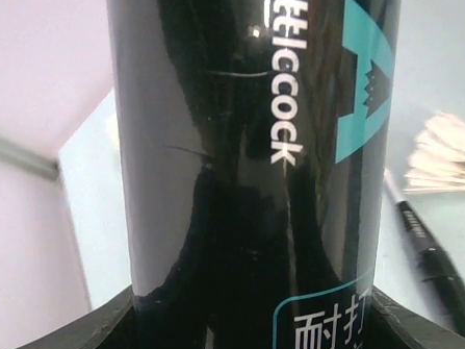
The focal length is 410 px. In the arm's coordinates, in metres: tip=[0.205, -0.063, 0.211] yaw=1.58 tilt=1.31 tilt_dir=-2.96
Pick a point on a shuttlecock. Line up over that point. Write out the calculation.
Shuttlecock: at (453, 159)
Where the gripper would land: (256, 281)
Error right in the image ≈ 0.060 m
Error up in the image ≈ 0.112 m
Image right, in the arm's axes = (cos(yaw), sin(yaw)) = (cos(1.58), sin(1.58)) = (-0.009, 1.000)
Image up, in the arm's axes = (-sin(yaw), cos(yaw)) = (-1.000, -0.009)
Move = error right · image right + error up · image up = 0.060 · (-0.009, 1.000) + 0.112 · (-1.000, -0.009) = (-0.113, 0.059) m
Goal = tip + move = (0.205, -0.063) + (-0.113, 0.059) = (0.092, -0.004) m
Distance to move = √((-0.113)² + 0.059²) = 0.127 m
Lined up already (within 0.02 m)? 0.127 ≥ 0.02, so no
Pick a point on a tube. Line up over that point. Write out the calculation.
Tube: at (254, 83)
Where the gripper would land: (256, 281)
Error right in the image ≈ 0.049 m
Error up in the image ≈ 0.013 m
Image right, in the arm's axes = (cos(yaw), sin(yaw)) = (cos(1.58), sin(1.58)) = (-0.009, 1.000)
Image up, in the arm's axes = (-sin(yaw), cos(yaw)) = (-1.000, -0.009)
Move = error right · image right + error up · image up = 0.049 · (-0.009, 1.000) + 0.013 · (-1.000, -0.009) = (-0.013, 0.049) m
Goal = tip + move = (0.205, -0.063) + (-0.013, 0.049) = (0.192, -0.014) m
Distance to move = √((-0.013)² + 0.049²) = 0.051 m
Lined up already (within 0.02 m)? 0.051 ≥ 0.02, so no
